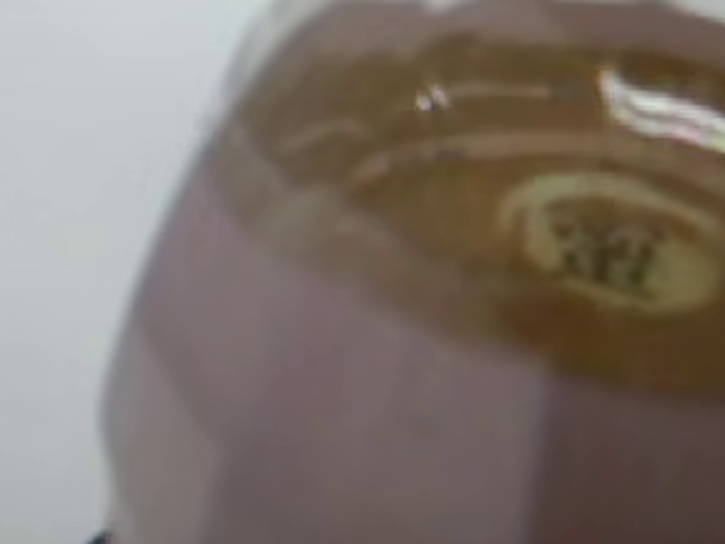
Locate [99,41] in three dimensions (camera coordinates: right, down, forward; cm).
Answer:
(-7.7, -6.8, 37.3)

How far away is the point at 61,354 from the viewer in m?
0.254

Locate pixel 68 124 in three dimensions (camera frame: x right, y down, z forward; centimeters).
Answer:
(-7.5, -3.9, 33.2)

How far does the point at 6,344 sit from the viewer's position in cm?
25.6

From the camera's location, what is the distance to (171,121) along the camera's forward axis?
0.338 m

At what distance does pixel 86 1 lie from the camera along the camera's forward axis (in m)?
0.395

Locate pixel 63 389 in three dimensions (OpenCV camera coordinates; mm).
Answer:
(-55, 21, 246)

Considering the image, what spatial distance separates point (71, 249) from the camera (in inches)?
11.20

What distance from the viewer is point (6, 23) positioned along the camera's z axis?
37.8 cm

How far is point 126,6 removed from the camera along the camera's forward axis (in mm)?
398

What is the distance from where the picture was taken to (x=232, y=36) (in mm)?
385

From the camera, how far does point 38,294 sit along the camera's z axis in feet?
0.885
